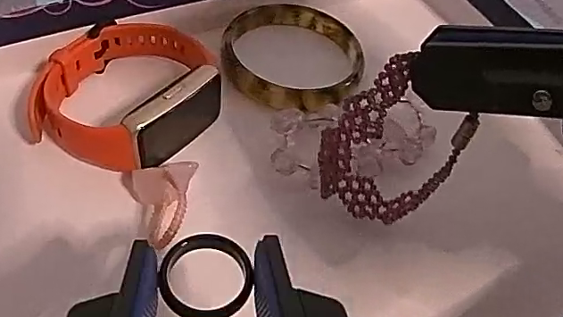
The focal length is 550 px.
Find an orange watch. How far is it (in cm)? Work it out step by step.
Location: (185, 109)
Edge pixels: (28, 97), (220, 97)
Size in the image = 220 − 28 = 192 px
Actual size ≈ 6.9 cm
Depth = focal length × actual size / size in the image = 550 × 6.9 / 192 = 19.8 cm
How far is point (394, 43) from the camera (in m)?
0.25
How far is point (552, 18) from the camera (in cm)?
27.8
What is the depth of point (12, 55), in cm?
21.3
